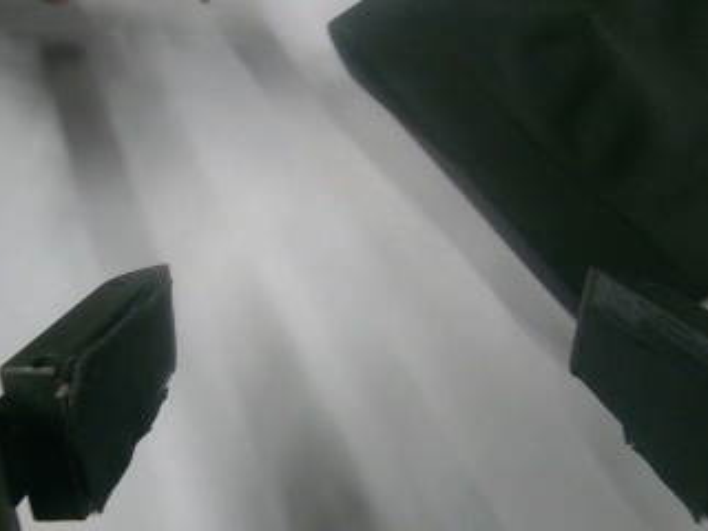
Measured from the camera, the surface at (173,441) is 13.5 cm away.
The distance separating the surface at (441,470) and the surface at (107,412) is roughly 9.3 cm.
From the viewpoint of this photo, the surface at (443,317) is 15.4 cm away.
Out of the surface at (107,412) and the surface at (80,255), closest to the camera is the surface at (107,412).
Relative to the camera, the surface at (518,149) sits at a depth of 16.7 cm.
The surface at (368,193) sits 18.1 cm from the camera.
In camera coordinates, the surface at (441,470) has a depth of 13.1 cm.
